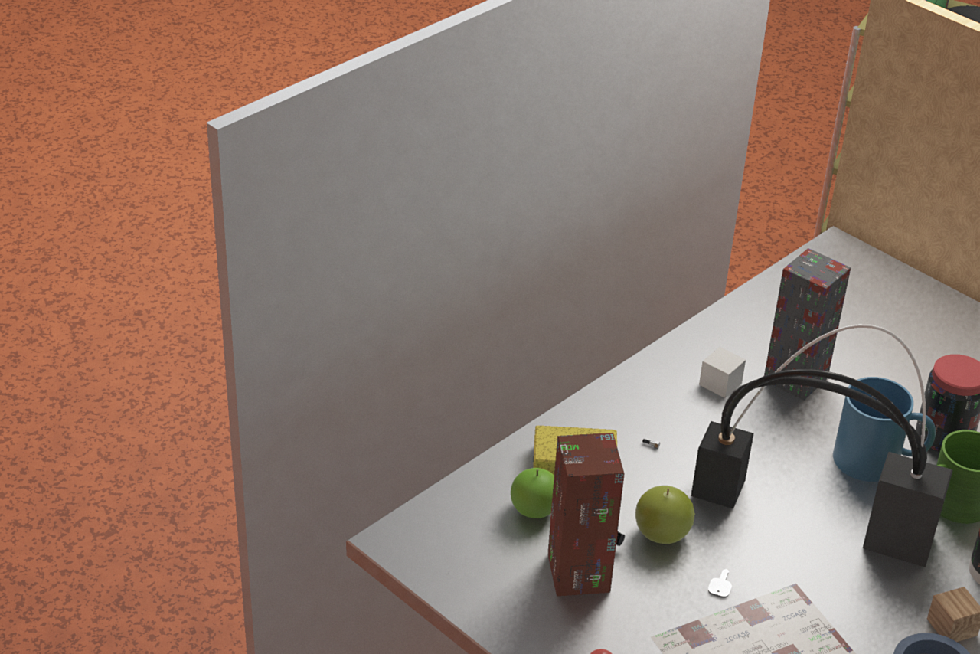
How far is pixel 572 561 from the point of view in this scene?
2.044 metres

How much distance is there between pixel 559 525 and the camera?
203.1cm

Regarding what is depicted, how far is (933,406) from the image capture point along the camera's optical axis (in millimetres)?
2275

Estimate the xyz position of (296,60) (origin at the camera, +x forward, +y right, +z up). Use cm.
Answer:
(454.8, -51.6, 71.2)

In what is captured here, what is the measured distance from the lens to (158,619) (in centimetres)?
298.8

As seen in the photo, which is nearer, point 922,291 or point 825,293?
point 825,293

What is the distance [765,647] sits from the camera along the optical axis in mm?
2027

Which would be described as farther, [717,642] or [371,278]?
[371,278]

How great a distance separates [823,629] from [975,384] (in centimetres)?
41.9

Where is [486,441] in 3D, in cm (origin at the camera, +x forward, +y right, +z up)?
(266.0, -0.5, -17.9)

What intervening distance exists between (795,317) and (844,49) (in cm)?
256.2

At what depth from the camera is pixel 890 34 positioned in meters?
2.493

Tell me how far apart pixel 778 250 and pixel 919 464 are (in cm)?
189.6

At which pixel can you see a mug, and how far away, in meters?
(874, 431), 2.208 meters

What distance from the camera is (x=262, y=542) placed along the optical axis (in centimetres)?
235.6

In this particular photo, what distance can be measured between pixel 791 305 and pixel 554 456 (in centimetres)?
39.4

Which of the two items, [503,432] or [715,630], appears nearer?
[715,630]

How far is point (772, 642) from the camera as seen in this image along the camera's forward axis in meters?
2.033
